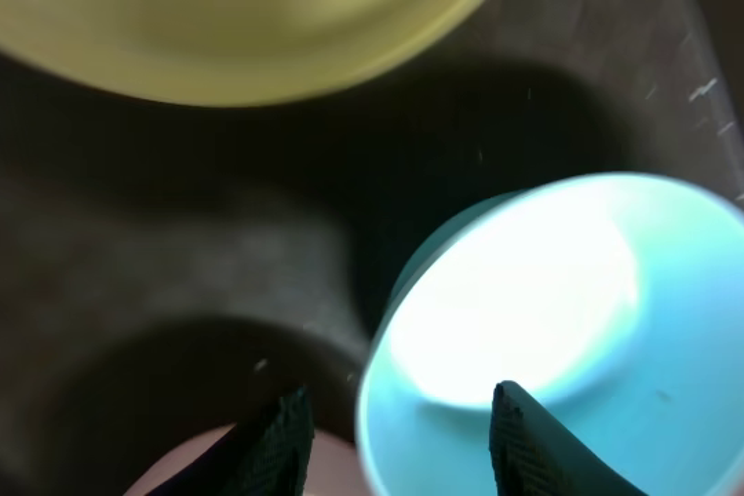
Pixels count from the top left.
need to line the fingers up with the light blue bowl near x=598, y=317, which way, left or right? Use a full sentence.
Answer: The light blue bowl near x=598, y=317 is positioned to the gripper's right.
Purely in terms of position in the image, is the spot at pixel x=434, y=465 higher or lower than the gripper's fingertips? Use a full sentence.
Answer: In the image, the spot at pixel x=434, y=465 appears lower than the gripper's fingertips.
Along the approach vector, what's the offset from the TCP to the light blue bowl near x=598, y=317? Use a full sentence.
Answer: The axial distance from the jaws to the light blue bowl near x=598, y=317 is 56 mm.
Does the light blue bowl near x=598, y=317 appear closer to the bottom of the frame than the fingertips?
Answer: No.
